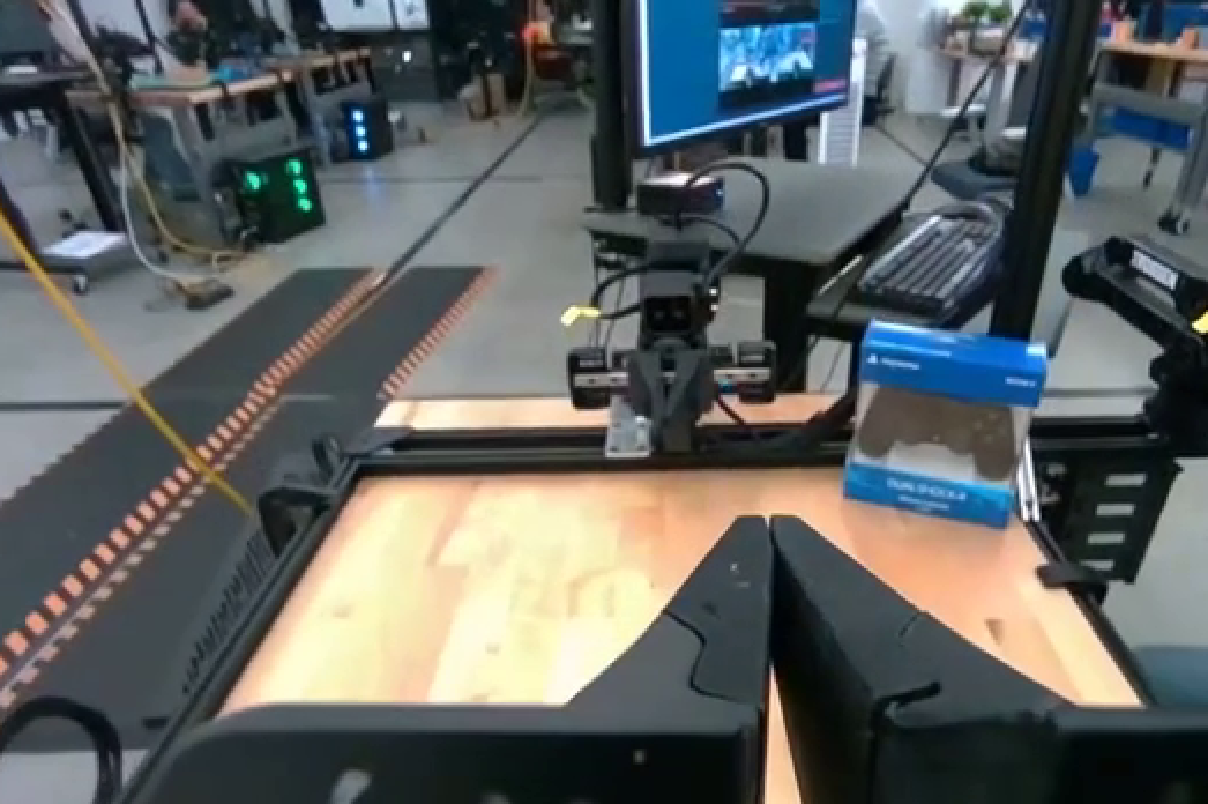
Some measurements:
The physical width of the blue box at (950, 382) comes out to 16.3 centimetres.
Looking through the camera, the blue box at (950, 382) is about 72.3 centimetres away.
